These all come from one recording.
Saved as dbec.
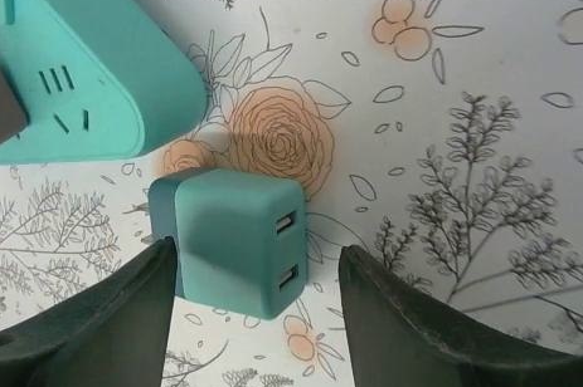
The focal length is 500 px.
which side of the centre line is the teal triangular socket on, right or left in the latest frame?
left
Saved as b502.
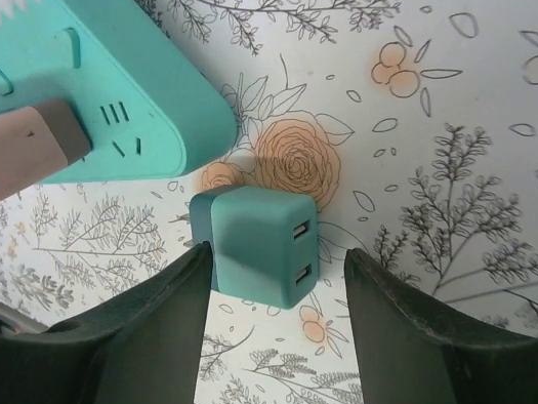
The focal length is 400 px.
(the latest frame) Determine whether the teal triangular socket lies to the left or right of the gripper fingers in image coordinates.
left
